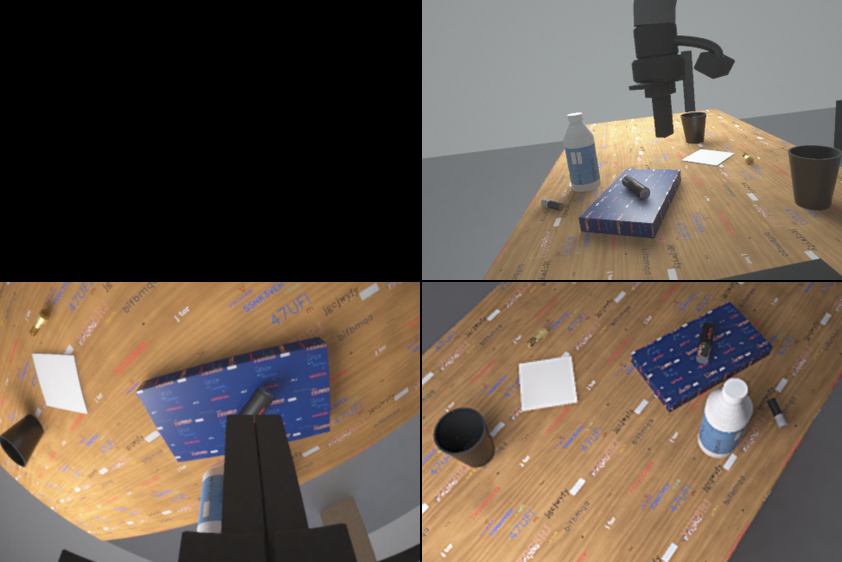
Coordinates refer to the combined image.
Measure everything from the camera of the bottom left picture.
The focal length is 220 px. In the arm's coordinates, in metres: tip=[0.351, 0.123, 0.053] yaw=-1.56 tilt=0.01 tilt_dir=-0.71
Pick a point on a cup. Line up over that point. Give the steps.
Cup: pixel (21, 439)
Spot straight below the gripper: (243, 346)
Error right in the picture ≈ -0.366 m
Error up in the picture ≈ -0.116 m
Picture right, in the arm's axes = (cos(yaw), sin(yaw)) = (cos(-1.56), sin(-1.56)) = (0.011, -1.000)
Picture up, in the arm's axes = (-sin(yaw), cos(yaw)) = (1.000, 0.011)
Move = error right · picture right + error up · picture up = -0.366 · (0.011, -1.000) + (-0.116) · (1.000, 0.011) = (-0.120, 0.365) m
Goal = tip + move = (0.351, 0.123) + (-0.120, 0.365) = (0.231, 0.488) m
Length of the move = √((-0.120)² + 0.365²) = 0.384 m
Lined up before moving (within 0.02 m)? 0.384 ≥ 0.02, so no
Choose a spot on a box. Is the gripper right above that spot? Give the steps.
Box: pixel (227, 387)
Spot straight below the gripper: (243, 346)
Error right in the picture ≈ -0.016 m
Error up in the picture ≈ -0.036 m
Picture right, in the arm's axes = (cos(yaw), sin(yaw)) = (cos(-1.56), sin(-1.56)) = (0.011, -1.000)
Picture up, in the arm's axes = (-sin(yaw), cos(yaw)) = (1.000, 0.011)
Move = error right · picture right + error up · picture up = -0.016 · (0.011, -1.000) + (-0.036) · (1.000, 0.011) = (-0.036, 0.016) m
Goal = tip + move = (0.351, 0.123) + (-0.036, 0.016) = (0.315, 0.139) m
Length of the move = √((-0.036)² + 0.016²) = 0.039 m
Lined up (within 0.02 m)? 0.039 ≥ 0.02, so no
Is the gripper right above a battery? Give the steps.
Battery: pixel (258, 402)
Spot straight below the gripper: (243, 346)
Error right in the picture ≈ 0.014 m
Error up in the picture ≈ -0.041 m
Picture right, in the arm's axes = (cos(yaw), sin(yaw)) = (cos(-1.56), sin(-1.56)) = (0.011, -1.000)
Picture up, in the arm's axes = (-sin(yaw), cos(yaw)) = (1.000, 0.011)
Move = error right · picture right + error up · picture up = 0.014 · (0.011, -1.000) + (-0.041) · (1.000, 0.011) = (-0.041, -0.014) m
Goal = tip + move = (0.351, 0.123) + (-0.041, -0.014) = (0.310, 0.109) m
Length of the move = √((-0.041)² + (-0.014)²) = 0.043 m
Lined up (within 0.02 m)? 0.043 ≥ 0.02, so no
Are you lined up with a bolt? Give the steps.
Bolt: pixel (41, 320)
Spot straight below the gripper: (243, 346)
Error right in the picture ≈ -0.247 m
Error up in the picture ≈ 0.056 m
Picture right, in the arm's axes = (cos(yaw), sin(yaw)) = (cos(-1.56), sin(-1.56)) = (0.011, -1.000)
Picture up, in the arm's axes = (-sin(yaw), cos(yaw)) = (1.000, 0.011)
Move = error right · picture right + error up · picture up = -0.247 · (0.011, -1.000) + 0.056 · (1.000, 0.011) = (0.053, 0.248) m
Goal = tip + move = (0.351, 0.123) + (0.053, 0.248) = (0.404, 0.371) m
Length of the move = √(0.053² + 0.248²) = 0.254 m
Lined up (within 0.02 m)? 0.254 ≥ 0.02, so no
